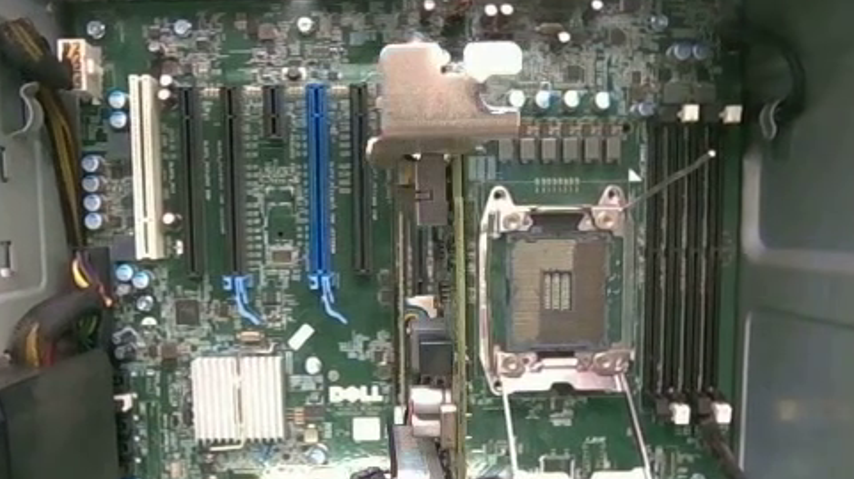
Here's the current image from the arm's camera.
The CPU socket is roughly 3 inches across.
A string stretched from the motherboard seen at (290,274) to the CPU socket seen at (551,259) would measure 5 inches.
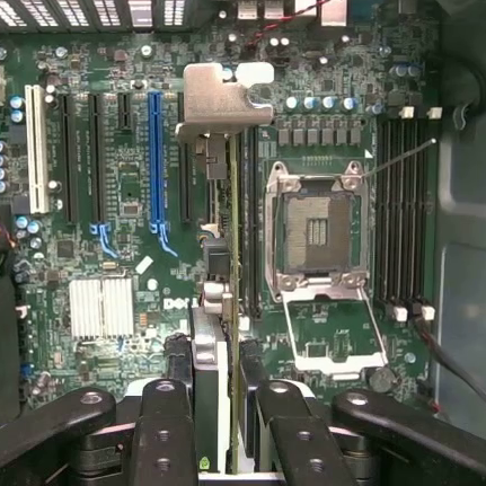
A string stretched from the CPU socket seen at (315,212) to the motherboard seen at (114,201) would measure 6 inches.
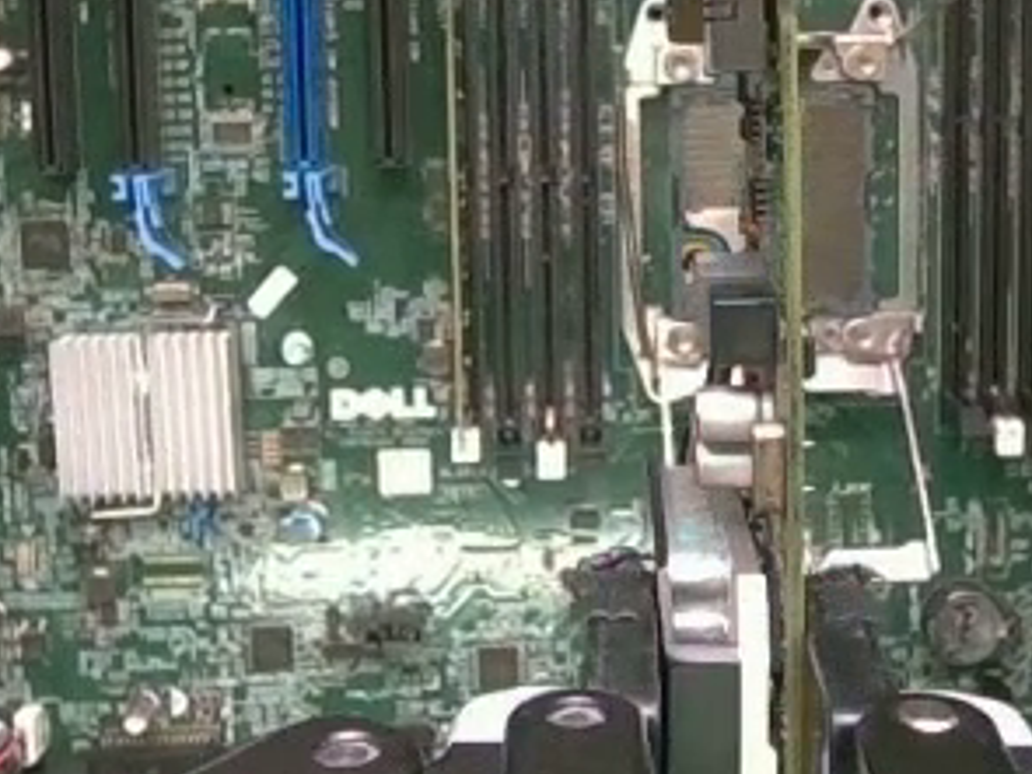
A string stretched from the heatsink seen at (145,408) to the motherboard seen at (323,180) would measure 3 inches.
